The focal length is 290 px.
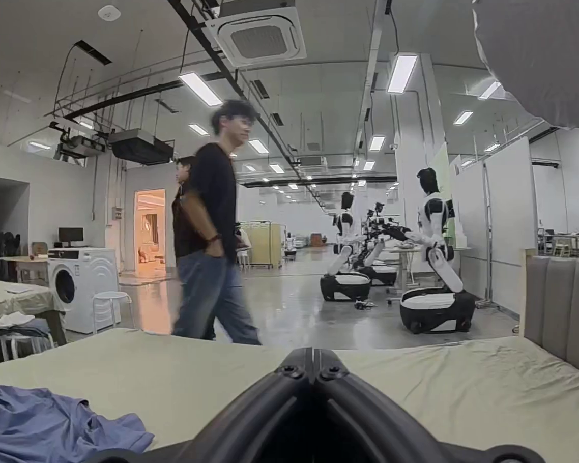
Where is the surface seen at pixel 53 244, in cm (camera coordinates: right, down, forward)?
(-600.3, 32.8, 580.4)

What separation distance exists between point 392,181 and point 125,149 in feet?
24.23

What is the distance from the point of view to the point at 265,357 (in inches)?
40.92

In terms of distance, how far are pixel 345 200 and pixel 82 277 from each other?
359.6 centimetres

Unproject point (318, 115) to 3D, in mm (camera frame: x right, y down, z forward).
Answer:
(876, -3617, 8509)

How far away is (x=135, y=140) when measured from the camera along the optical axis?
6.36 metres

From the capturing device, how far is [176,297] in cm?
475.1

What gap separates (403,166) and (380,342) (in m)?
4.87

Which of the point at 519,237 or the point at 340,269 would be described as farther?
the point at 340,269

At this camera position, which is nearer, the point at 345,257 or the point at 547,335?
the point at 547,335

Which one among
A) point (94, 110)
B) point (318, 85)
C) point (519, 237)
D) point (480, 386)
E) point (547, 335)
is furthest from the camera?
point (318, 85)

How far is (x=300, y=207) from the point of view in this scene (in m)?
8.58

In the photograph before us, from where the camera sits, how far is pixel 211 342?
1.21 metres

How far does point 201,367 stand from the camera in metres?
0.93

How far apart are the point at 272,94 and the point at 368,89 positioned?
2836 mm

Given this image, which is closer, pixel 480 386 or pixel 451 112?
pixel 480 386

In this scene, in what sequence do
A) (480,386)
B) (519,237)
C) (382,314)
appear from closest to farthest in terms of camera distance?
(480,386), (519,237), (382,314)

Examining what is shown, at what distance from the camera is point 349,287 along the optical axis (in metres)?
3.98

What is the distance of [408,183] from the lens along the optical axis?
6082 millimetres

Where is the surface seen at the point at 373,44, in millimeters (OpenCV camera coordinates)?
(1435, -3319, 4273)

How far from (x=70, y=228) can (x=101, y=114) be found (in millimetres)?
3257

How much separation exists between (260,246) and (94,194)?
5.14 metres

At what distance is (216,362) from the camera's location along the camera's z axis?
994 millimetres
